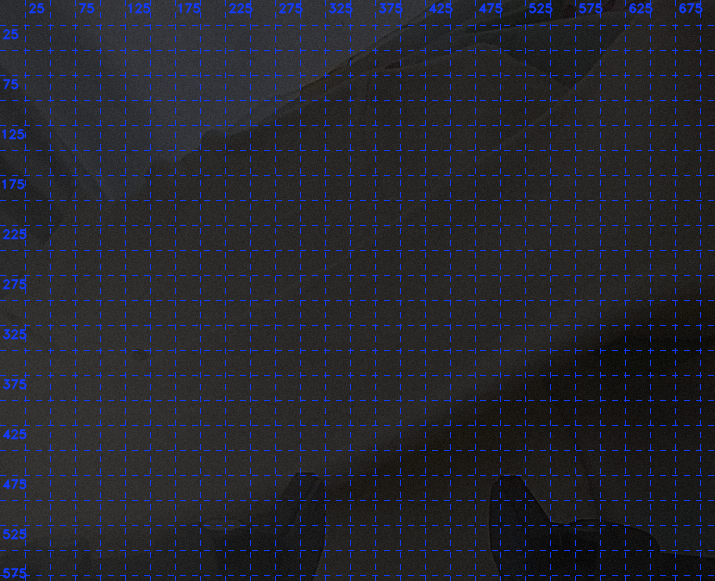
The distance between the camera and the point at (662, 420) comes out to 17.4 centimetres.
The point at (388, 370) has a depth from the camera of 20.1 centimetres.
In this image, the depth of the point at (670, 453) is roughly 16.7 centimetres.
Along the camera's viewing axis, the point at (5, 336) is 41.6 centimetres out.
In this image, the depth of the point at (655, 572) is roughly 7.8 centimetres.
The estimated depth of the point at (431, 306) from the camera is 20.4 centimetres.
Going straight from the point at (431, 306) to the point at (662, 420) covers 7.0 centimetres.
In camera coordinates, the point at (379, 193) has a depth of 30.4 centimetres.
